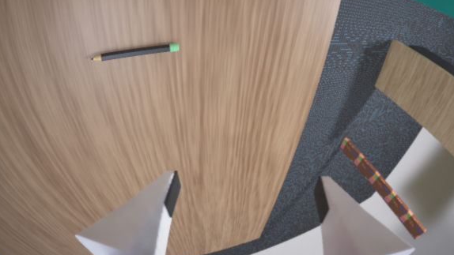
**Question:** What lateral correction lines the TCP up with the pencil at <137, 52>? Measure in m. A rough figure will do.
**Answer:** Left by 0.13 meters.

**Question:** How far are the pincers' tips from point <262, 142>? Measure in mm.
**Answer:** Approximately 352 millimeters.

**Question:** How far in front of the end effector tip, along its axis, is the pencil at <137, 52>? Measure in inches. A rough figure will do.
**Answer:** Approximately 7 inches.

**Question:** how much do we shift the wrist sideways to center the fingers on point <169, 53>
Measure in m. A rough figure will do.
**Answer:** Left by 0.10 meters.

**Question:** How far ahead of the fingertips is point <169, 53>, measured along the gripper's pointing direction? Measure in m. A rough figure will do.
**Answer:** Approximately 0.19 meters.

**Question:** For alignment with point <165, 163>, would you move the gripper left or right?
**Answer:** Left.

